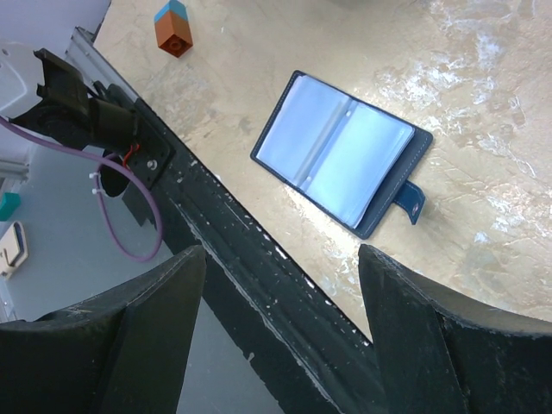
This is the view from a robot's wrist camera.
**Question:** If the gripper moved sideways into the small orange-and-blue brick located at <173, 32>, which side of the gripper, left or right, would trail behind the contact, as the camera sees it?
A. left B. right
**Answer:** B.

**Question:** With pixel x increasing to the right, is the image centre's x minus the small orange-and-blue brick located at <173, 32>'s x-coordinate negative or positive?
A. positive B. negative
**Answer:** A.

